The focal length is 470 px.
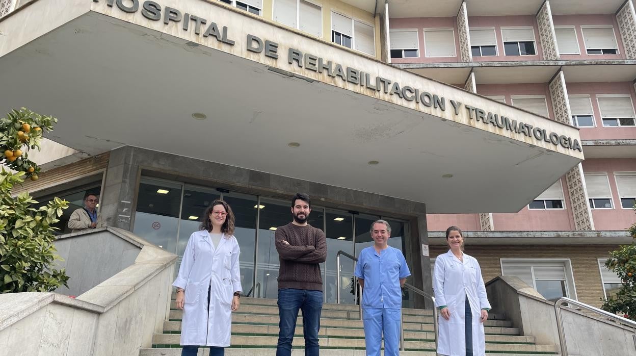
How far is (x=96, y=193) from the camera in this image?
10.5 meters

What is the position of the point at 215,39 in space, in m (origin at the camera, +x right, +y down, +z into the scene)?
(-1.37, -1.85, 6.23)

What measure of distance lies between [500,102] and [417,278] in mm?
5626

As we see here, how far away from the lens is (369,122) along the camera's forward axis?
8219 millimetres

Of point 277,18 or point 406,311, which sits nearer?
point 406,311

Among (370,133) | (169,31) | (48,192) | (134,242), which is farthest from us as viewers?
(48,192)

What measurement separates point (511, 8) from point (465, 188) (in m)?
12.1

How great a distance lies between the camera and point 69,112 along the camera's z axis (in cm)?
814

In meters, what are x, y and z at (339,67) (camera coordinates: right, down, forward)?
(0.33, -1.71, 7.20)

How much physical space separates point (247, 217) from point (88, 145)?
3665 mm

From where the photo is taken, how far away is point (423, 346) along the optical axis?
7.40m

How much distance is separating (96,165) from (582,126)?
60.1 ft

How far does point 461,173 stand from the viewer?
416 inches

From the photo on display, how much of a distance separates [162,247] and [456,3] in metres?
15.9

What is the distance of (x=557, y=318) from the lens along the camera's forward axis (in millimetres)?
6453

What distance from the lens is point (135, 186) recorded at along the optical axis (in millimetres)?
9398

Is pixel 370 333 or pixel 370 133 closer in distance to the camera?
pixel 370 333

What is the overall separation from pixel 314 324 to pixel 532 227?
16117 mm

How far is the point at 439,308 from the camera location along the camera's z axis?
16.3 ft

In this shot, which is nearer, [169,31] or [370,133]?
[169,31]

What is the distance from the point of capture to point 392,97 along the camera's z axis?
25.0 ft

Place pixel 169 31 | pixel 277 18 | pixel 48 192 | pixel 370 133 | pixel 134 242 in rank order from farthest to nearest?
pixel 277 18, pixel 48 192, pixel 370 133, pixel 134 242, pixel 169 31

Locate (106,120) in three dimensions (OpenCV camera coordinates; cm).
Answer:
(-381, -104, 841)
